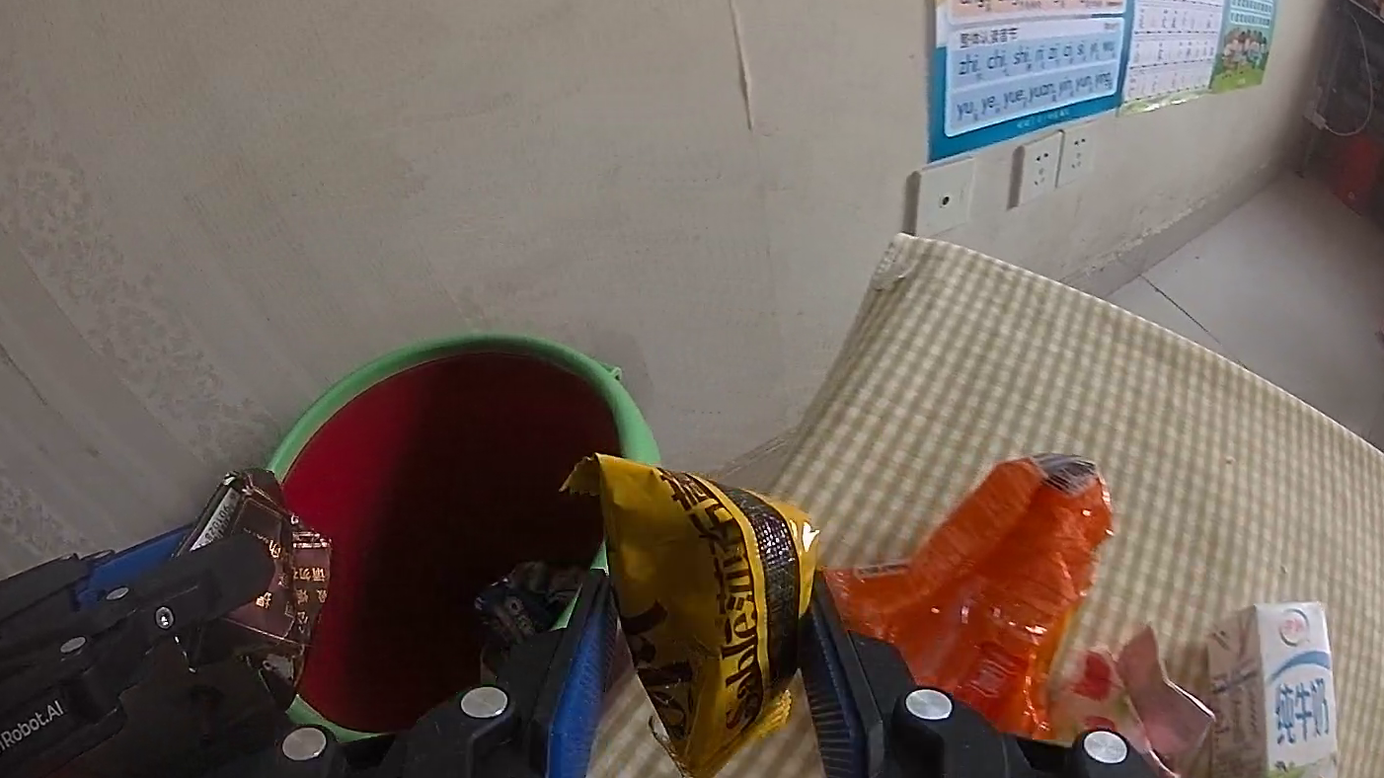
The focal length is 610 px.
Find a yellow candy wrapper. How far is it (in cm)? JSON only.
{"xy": [714, 567], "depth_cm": 9.6}
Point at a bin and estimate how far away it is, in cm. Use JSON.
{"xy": [434, 459], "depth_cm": 39.0}
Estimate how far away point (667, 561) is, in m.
0.100
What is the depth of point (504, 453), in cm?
40.3
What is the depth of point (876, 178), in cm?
51.5
